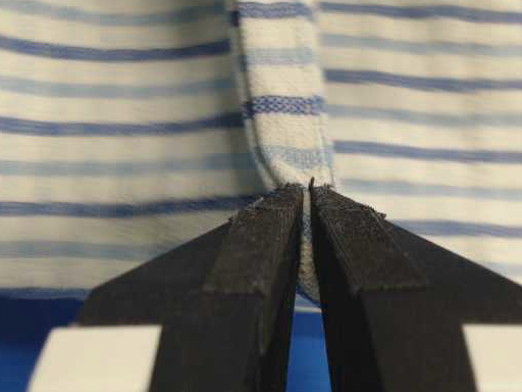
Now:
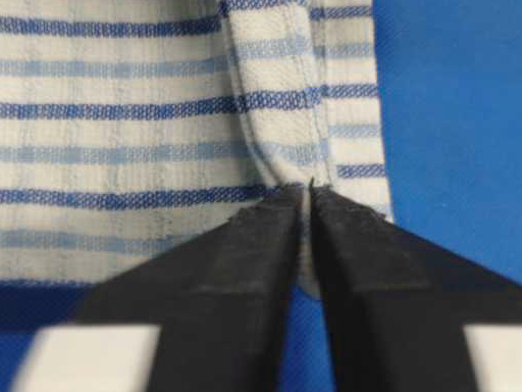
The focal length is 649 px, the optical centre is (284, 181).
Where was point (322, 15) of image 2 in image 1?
[479, 86]
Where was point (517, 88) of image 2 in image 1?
out of view
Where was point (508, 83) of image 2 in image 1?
out of view
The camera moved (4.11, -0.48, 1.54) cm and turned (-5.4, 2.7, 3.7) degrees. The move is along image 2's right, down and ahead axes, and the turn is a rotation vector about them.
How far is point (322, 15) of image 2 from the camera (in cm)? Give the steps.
Same point in image 1: (479, 86)
Lens distortion: small
Without the rotation = (479, 86) rotated by (5.4, -2.7, -3.7) degrees = (441, 13)
Disparity in x = 441 - 322 = 119 px
Pixels from centre = 441 - 284 = 157 px
Depth = (focal length * move right - pixels from centre * move ahead) / disparity = (649 * 4.11 - 157 * 1.54) / 119 = (2667.39 - 241.78) / 119 = 2425.61 / 119 = 20.4 cm
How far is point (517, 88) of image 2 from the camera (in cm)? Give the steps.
Same point in image 1: out of view, so can't triangulate
Depth by eye ~ 22.0 cm
